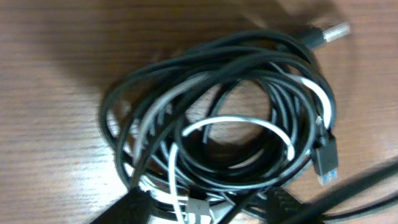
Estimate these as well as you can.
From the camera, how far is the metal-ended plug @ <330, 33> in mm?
~131 millimetres
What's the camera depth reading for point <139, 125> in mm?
~117 millimetres
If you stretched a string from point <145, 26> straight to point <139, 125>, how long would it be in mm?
~47 millimetres
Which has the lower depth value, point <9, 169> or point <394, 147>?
point <9, 169>
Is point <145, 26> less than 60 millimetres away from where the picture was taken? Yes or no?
no
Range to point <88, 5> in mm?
~107 millimetres
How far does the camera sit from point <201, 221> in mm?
~129 millimetres
